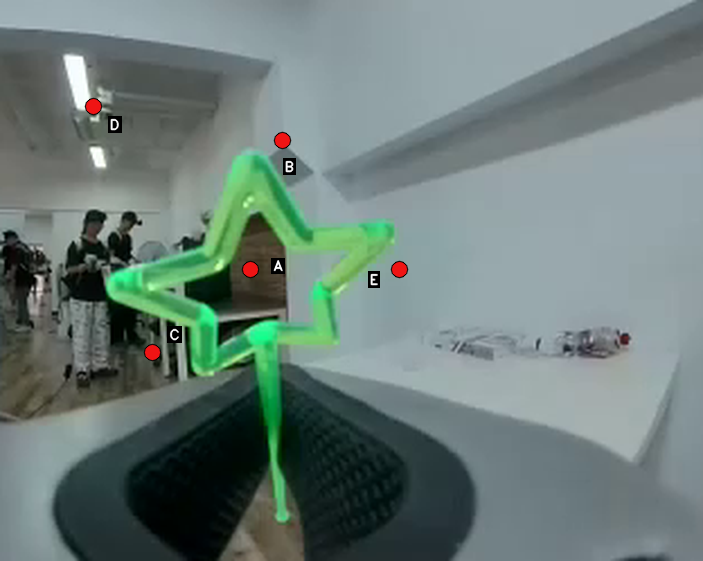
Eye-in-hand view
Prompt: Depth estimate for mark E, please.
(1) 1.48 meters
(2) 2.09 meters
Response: 1

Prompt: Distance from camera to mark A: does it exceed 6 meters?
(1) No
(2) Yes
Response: 1

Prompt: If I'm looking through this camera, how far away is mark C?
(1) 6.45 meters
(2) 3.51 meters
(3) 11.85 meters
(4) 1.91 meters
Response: 2

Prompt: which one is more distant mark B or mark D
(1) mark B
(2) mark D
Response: 2

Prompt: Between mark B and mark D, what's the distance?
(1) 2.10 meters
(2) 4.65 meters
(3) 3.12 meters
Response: 3

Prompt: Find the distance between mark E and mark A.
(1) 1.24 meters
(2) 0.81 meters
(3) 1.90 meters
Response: 3

